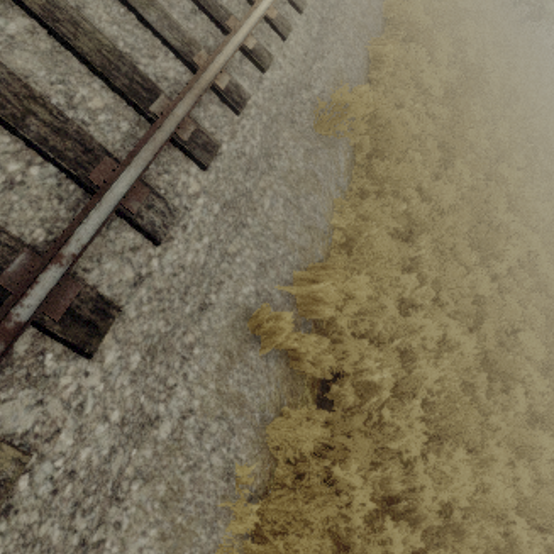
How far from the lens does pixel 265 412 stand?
4.44 metres

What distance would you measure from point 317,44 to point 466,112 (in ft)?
18.1

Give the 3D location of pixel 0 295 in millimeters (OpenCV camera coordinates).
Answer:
(-1472, 79, 3154)

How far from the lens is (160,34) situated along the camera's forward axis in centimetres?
498

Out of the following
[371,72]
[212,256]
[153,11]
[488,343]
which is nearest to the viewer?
[212,256]

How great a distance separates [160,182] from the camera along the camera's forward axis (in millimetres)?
4344

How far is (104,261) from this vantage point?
12.3 feet

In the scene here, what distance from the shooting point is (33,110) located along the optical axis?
374 centimetres

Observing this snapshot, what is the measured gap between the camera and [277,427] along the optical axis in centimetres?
442

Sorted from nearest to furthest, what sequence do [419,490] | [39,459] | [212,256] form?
[39,459] → [212,256] → [419,490]

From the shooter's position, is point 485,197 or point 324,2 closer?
point 324,2

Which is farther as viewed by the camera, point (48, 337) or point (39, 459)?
point (48, 337)

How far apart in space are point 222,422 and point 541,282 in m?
9.29

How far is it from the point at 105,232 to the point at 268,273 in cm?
163

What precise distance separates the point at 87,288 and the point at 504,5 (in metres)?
28.0

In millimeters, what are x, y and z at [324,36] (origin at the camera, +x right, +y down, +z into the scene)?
(740, -3709, 7971)

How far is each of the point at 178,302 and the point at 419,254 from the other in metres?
5.35

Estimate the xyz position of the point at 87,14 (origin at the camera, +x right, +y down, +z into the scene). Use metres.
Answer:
(-1.56, -2.20, 4.53)

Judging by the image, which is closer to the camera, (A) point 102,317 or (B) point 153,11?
(A) point 102,317

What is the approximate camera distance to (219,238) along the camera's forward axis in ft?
15.3

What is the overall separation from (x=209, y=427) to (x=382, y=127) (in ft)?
18.7

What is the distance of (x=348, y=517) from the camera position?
503 cm

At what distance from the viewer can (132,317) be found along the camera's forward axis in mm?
3711
